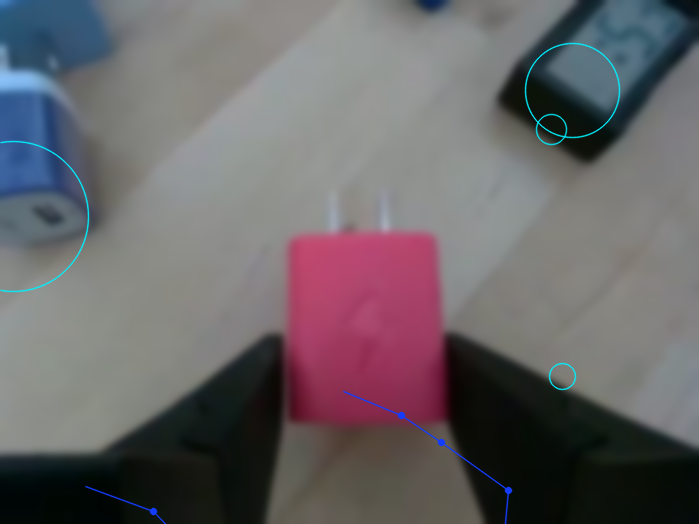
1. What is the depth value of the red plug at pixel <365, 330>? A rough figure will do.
Around 4 inches.
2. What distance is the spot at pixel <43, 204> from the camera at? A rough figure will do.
4 inches or so.
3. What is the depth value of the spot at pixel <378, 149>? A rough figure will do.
That's 6 inches.
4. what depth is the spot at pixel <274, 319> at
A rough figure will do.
That's 5 inches.
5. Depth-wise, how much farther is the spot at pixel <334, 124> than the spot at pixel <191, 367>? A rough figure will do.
The gap is 1 inch.
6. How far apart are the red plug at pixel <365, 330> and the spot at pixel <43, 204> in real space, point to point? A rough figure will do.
Approximately 3 inches.
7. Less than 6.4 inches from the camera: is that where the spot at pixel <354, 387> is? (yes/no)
Yes.
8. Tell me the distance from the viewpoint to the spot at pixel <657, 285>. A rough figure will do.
I'd estimate 5 inches.
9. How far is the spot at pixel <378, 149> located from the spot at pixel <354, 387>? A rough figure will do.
Best guess: 3 inches.
